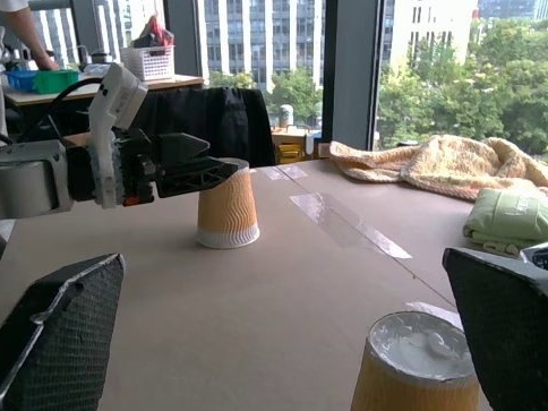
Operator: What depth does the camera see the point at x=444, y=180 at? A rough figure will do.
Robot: 26 inches
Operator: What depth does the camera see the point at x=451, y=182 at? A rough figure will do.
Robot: 26 inches
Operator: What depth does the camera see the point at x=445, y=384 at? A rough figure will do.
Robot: 8 inches
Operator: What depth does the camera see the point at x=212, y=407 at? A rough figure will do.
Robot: 11 inches
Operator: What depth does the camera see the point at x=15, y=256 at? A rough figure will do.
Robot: 19 inches
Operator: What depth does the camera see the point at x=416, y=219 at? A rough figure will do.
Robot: 22 inches
